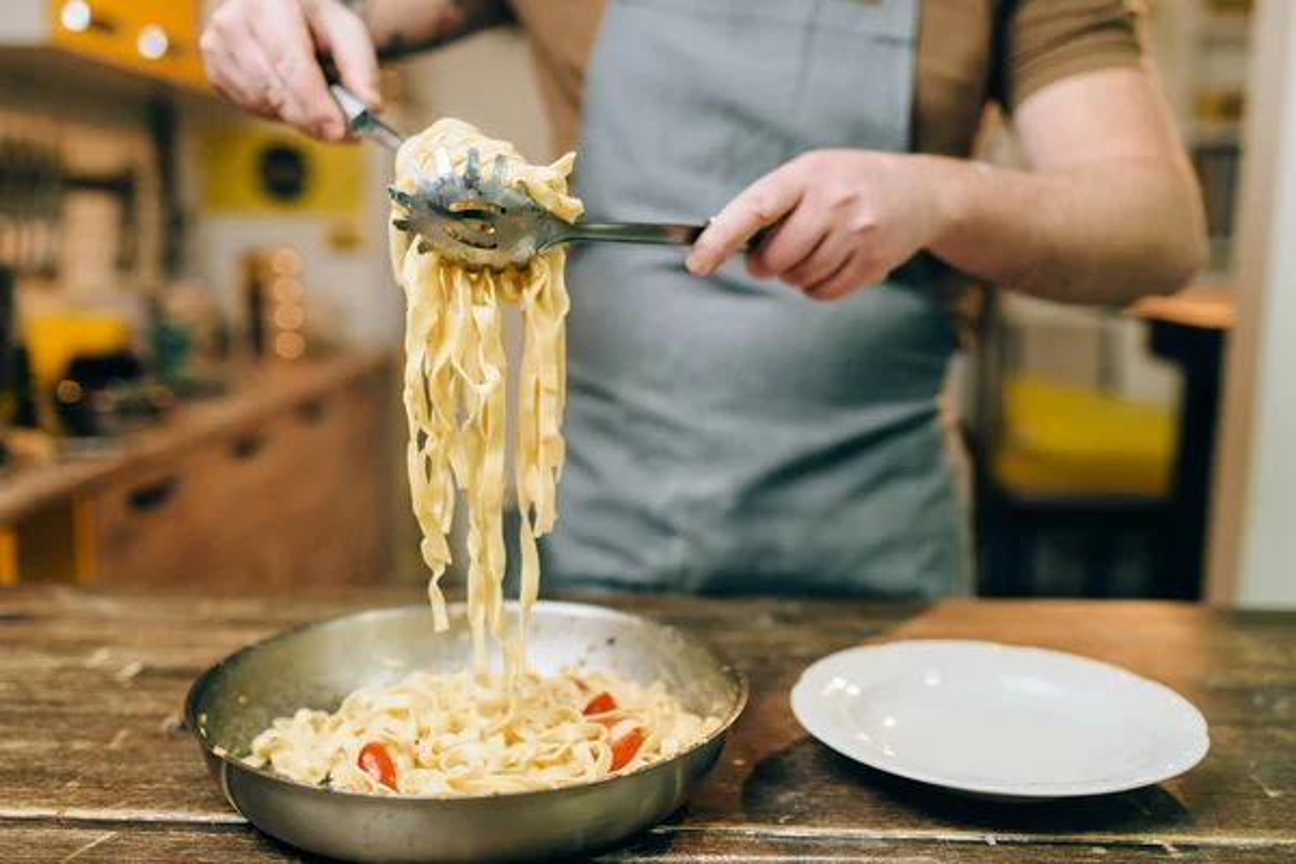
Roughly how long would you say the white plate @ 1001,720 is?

24.0 cm

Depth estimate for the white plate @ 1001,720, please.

110.2 cm

